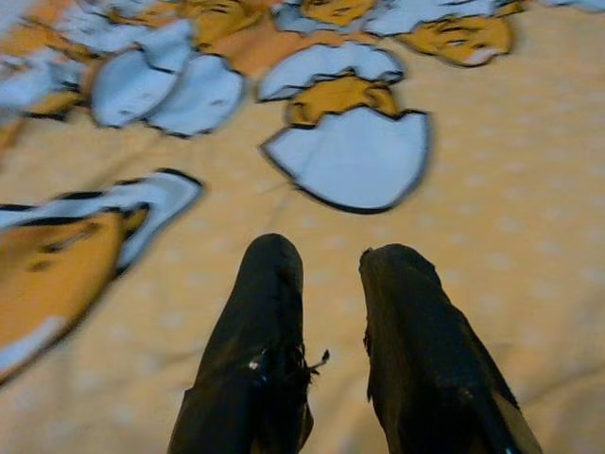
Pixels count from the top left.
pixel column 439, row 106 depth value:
32.4 cm.
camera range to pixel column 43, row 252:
25.3 cm.
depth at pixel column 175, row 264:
24.1 cm.
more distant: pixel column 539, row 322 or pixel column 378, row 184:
Pixel column 378, row 184.
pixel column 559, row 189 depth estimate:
25.0 cm.
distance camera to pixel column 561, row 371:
19.1 cm.
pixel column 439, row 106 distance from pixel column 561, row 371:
21.9 cm.
